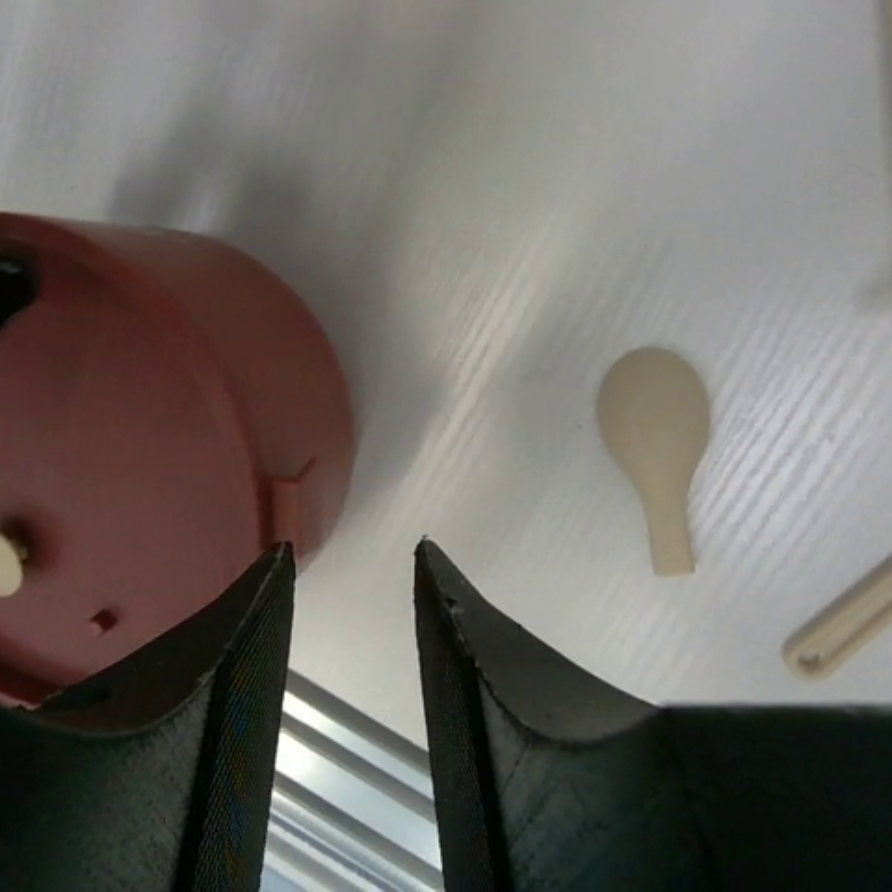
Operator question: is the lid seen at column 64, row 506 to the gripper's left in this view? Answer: yes
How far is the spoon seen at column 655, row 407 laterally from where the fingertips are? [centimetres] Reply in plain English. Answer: 9.7 centimetres right or so.
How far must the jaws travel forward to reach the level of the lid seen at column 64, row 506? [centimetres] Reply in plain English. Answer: I'd say 4.0 centimetres.
